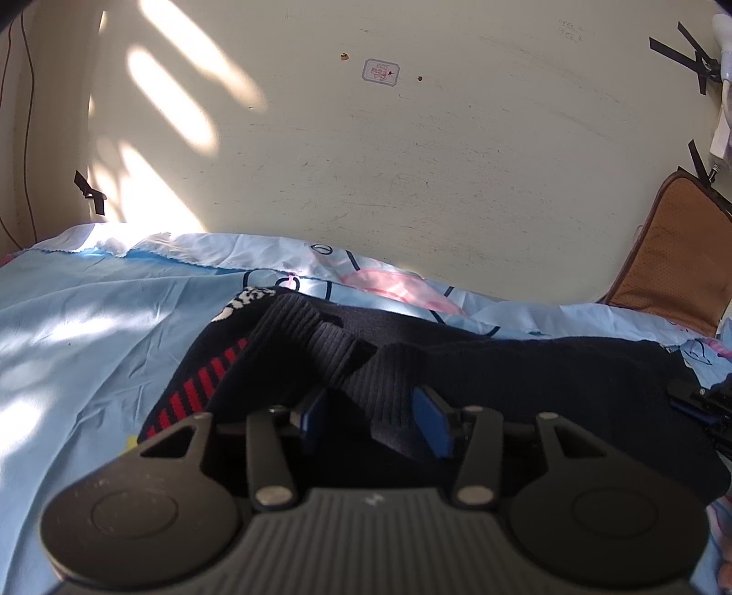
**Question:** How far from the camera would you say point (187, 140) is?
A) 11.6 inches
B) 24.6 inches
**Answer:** A

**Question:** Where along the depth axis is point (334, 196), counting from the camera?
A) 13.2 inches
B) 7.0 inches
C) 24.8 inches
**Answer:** A

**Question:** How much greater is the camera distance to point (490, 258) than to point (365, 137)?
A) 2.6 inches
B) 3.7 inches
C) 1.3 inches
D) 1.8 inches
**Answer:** A

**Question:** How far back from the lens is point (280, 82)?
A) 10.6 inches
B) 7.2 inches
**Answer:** A

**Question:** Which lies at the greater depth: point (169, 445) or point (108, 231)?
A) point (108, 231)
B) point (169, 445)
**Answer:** A

